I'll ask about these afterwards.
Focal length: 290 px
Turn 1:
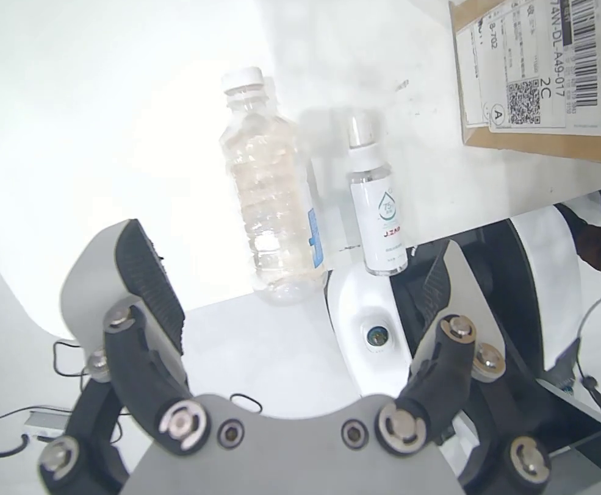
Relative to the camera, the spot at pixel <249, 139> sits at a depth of 20 cm.
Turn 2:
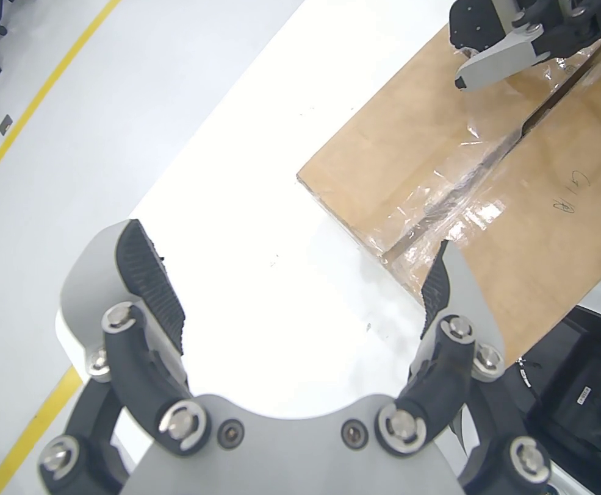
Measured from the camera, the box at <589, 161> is 22 cm away.
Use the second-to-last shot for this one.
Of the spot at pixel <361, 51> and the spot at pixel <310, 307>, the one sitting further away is the spot at pixel <310, 307>.
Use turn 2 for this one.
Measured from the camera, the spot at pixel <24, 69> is 169 cm away.
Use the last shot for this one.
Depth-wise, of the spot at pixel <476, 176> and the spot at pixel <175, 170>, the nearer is the spot at pixel <476, 176>.
